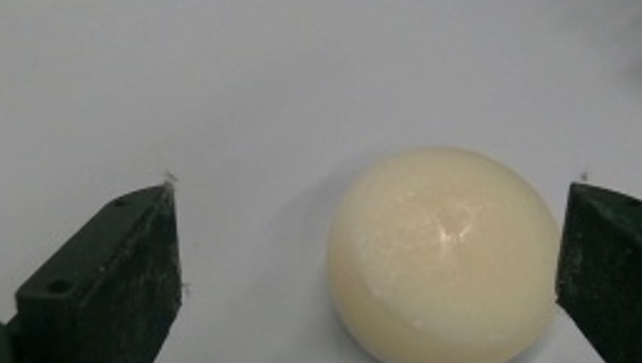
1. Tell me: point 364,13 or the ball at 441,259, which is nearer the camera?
ball at 441,259
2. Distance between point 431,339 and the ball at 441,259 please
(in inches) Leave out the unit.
0.8
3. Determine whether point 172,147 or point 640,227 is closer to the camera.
point 640,227
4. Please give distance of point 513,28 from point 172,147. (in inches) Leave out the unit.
6.5
